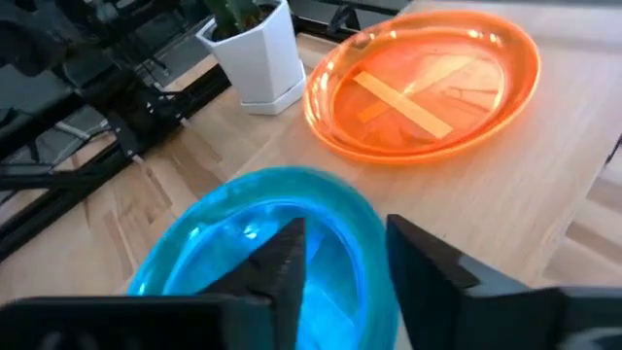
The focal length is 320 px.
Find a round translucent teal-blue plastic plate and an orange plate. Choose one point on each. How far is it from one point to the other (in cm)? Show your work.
Round translucent teal-blue plastic plate: pixel (348, 311), depth ≈ 15.3 cm
Orange plate: pixel (422, 86), depth ≈ 22.9 cm
Gap in the image plane ≈ 14.4 cm
Depth gap = 22.9 − 15.3 = 7.6 cm
Distance = √(gap in the image plane² + depth gap²) = √(14.4² + 7.6²) = 16.3 cm
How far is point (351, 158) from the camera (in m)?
0.21
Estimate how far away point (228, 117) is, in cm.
57.8
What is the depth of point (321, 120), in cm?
23.4
